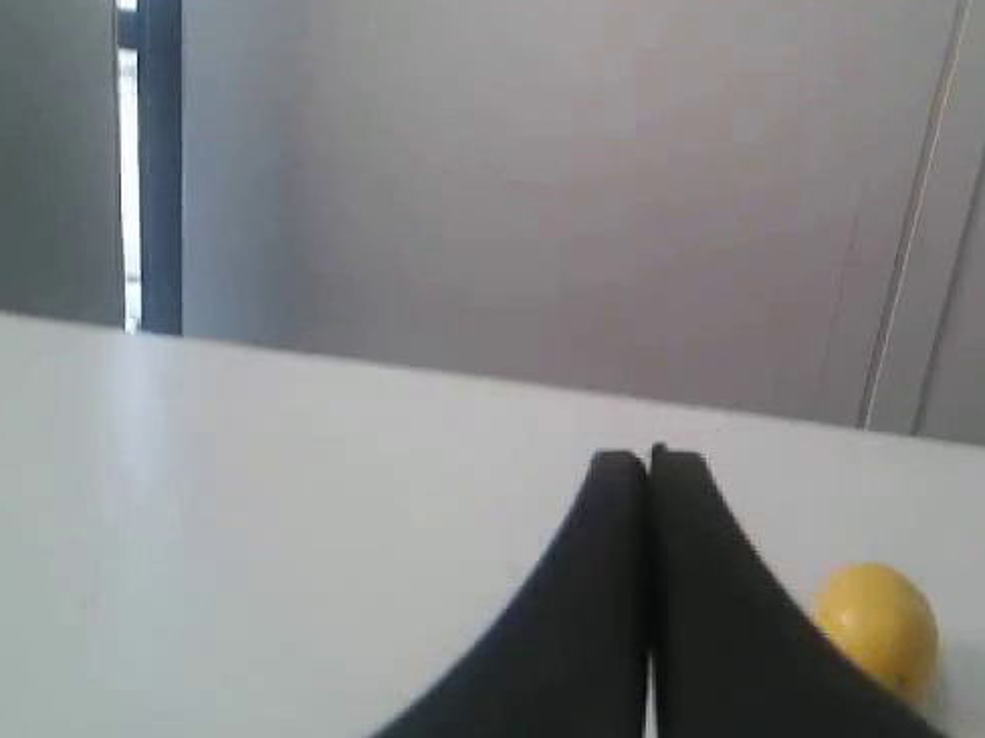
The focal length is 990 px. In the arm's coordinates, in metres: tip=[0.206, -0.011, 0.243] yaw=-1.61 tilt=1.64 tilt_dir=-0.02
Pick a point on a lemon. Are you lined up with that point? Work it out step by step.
Lemon: at (879, 628)
Where the gripper would land if lowered vertically: below the image
Offset right in the image: about 0.143 m
Offset up in the image: about 0.273 m
Image right, in the arm's axes = (cos(yaw), sin(yaw)) = (cos(-1.61), sin(-1.61)) = (-0.039, -0.999)
Image up, in the arm's axes = (-sin(yaw), cos(yaw)) = (0.999, -0.039)
Move = offset right * image right + offset up * image up = 0.143 * (-0.039, -0.999) + 0.273 * (0.999, -0.039) = (0.267, -0.154) m
New position = tip + move = (0.206, -0.011) + (0.267, -0.154) = (0.473, -0.165) m
Distance to move = sqrt(0.267^2 + (-0.154)^2) = 0.308 m
Lined up (within 0.02 m)? 0.308 >= 0.02, so no
